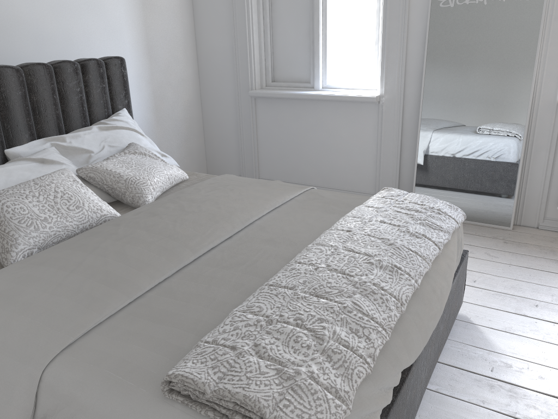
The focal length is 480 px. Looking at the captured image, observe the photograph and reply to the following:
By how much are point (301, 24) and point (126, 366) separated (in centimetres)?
321

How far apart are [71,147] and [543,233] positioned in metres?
2.88

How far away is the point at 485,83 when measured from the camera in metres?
3.04

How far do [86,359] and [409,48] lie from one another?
2865 mm

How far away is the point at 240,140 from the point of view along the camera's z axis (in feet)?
13.8

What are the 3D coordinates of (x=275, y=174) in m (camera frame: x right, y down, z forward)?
(-0.03, -0.28, 4.15)

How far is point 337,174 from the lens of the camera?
3846 millimetres

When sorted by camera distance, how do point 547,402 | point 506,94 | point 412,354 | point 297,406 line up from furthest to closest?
point 506,94 → point 547,402 → point 412,354 → point 297,406

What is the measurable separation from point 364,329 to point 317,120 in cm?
276

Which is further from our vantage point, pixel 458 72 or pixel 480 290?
pixel 458 72

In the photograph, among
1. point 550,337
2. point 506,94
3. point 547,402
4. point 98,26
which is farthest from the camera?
point 98,26

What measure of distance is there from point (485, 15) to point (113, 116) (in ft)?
7.62

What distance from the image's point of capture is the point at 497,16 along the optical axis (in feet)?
9.56

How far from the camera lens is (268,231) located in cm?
187

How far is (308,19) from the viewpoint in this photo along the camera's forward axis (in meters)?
3.72

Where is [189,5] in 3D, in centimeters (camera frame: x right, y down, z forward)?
(-74, -168, 401)

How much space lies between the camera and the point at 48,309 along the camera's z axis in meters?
1.37

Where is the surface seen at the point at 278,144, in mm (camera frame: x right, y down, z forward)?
(-2, -526, 4040)

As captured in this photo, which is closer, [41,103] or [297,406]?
[297,406]

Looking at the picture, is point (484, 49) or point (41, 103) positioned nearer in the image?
point (41, 103)

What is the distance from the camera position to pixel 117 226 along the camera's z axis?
1823 millimetres

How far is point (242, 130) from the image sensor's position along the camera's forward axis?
164 inches

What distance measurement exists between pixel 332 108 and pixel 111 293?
264 cm
